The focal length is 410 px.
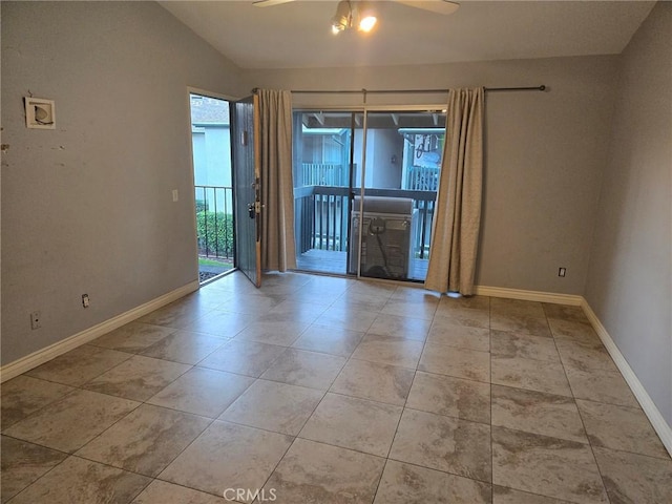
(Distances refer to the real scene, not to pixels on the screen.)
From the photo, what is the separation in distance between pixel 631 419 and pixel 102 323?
12.1 ft

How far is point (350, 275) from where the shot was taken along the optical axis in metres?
5.04

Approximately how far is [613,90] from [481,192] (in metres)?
1.43

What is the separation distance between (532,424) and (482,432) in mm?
317

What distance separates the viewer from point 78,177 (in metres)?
2.93

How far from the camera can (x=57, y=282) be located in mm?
2848

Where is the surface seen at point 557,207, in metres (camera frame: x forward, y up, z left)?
(4.09, 0.44, -2.20)

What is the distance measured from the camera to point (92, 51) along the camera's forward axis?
9.62 ft

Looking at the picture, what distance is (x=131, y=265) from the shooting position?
3.51m

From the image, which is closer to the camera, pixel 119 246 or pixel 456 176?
pixel 119 246

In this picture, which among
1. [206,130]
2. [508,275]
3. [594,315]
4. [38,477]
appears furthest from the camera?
[206,130]

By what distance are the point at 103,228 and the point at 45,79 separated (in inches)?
42.5

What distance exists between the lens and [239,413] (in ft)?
7.63

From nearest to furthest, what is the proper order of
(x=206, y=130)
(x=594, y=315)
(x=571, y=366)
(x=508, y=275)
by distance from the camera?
(x=571, y=366) → (x=594, y=315) → (x=508, y=275) → (x=206, y=130)

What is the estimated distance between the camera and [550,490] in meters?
1.83

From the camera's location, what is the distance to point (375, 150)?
4.70 m

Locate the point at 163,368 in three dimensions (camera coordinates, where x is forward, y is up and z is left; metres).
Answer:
(2.79, -0.79, 1.17)

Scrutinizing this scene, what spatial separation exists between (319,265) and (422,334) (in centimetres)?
229

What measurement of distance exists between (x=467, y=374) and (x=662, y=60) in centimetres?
244

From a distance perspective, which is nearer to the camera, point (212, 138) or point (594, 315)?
point (594, 315)

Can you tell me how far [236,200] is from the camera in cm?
505

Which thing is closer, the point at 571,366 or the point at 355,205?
the point at 571,366

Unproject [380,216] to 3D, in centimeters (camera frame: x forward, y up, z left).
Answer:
(485, 42, -53)
